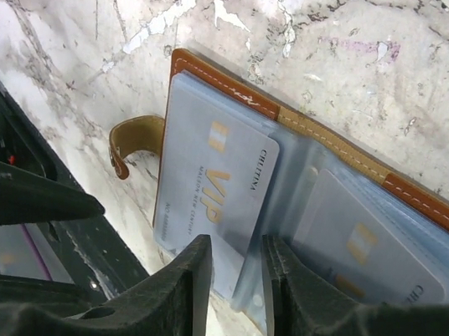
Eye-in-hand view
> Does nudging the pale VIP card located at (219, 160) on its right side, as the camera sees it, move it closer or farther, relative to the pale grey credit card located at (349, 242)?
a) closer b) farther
b)
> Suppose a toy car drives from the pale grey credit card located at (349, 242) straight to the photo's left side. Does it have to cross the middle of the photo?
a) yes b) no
a)
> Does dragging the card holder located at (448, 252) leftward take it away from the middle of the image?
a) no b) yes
a)
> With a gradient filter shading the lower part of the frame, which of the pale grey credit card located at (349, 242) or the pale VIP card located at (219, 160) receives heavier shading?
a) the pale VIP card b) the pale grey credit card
b)
